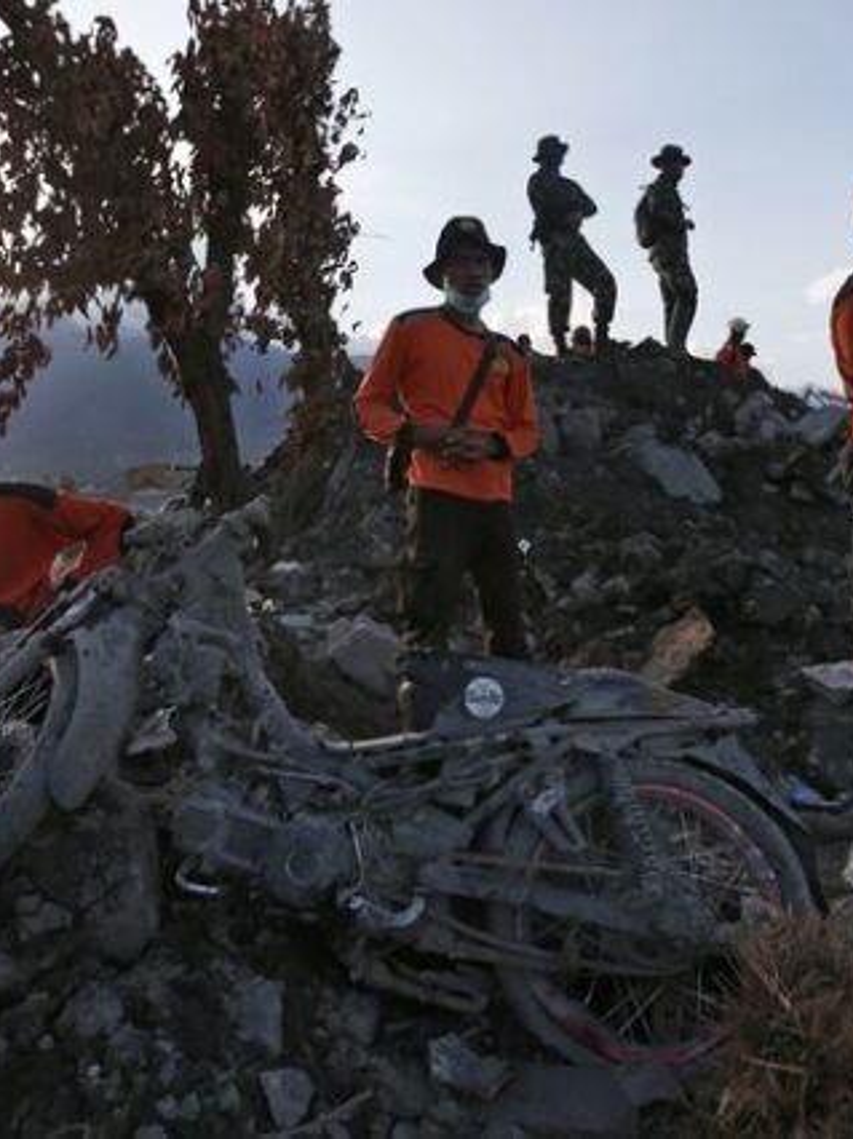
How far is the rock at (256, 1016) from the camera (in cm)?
281.4
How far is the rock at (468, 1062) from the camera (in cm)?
267.8
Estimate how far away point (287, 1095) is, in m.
2.619
